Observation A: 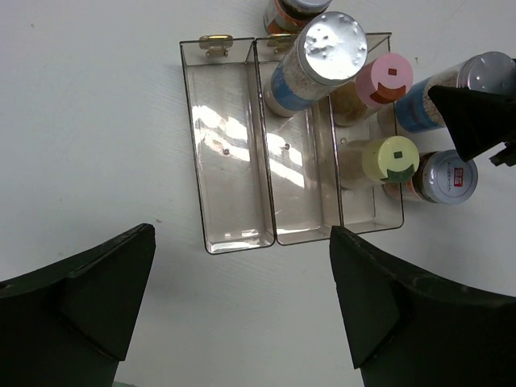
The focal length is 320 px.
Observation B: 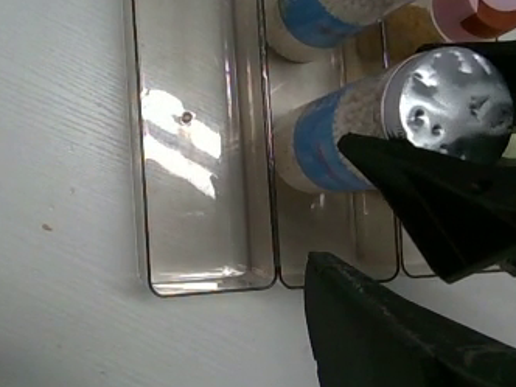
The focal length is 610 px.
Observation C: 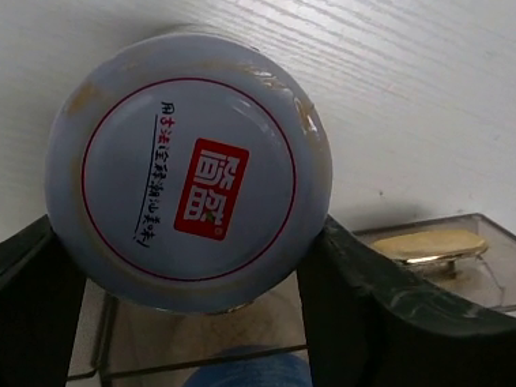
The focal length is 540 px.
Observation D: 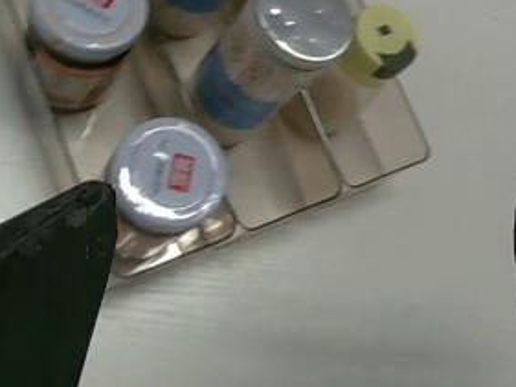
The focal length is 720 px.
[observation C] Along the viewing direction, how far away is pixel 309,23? 0.20 m
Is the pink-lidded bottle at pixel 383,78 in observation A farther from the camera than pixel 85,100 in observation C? yes
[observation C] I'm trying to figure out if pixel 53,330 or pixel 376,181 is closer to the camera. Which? pixel 53,330
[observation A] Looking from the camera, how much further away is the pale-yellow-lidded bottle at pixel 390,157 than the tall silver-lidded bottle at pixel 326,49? 0.06 m
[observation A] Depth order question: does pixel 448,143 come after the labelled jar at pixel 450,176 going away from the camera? yes
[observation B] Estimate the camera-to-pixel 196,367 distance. 0.42 m
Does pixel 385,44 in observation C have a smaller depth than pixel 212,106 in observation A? yes
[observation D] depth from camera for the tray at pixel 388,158 0.54 m
